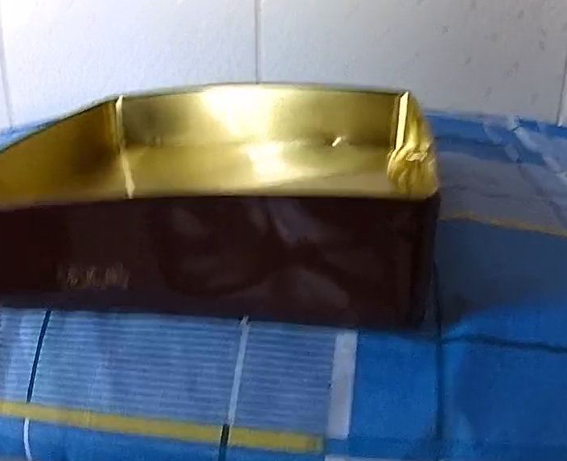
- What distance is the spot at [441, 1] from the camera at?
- 57.0 cm
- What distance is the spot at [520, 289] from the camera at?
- 22.4 cm
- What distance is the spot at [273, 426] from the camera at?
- 18.3 cm
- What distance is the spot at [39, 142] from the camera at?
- 35.5 cm
